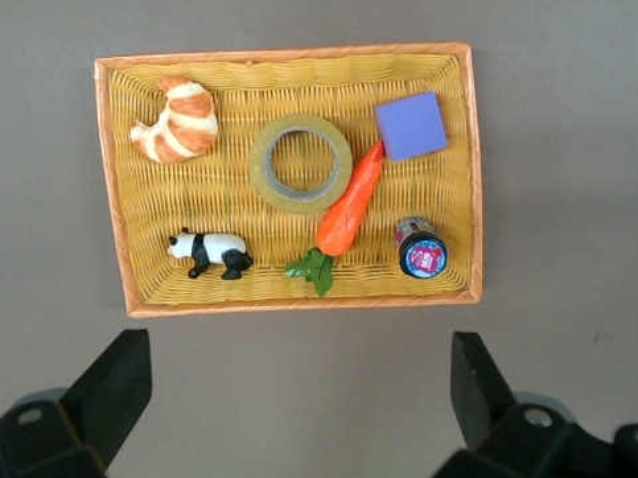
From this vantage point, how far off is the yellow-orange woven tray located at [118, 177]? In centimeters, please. The camera sees the yellow-orange woven tray located at [118, 177] at a depth of 55.1 cm.
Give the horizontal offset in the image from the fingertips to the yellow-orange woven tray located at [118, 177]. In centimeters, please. Compared with the fingertips, the yellow-orange woven tray located at [118, 177] sits off to the side by 22.3 cm left.
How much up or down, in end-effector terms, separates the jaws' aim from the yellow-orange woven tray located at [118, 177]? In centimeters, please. In the wrist view, the vertical jog that puts the tool tip in line with the yellow-orange woven tray located at [118, 177] is 1.9 cm up.
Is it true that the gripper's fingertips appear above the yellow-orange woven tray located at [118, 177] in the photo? No.
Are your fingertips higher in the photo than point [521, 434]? Yes.
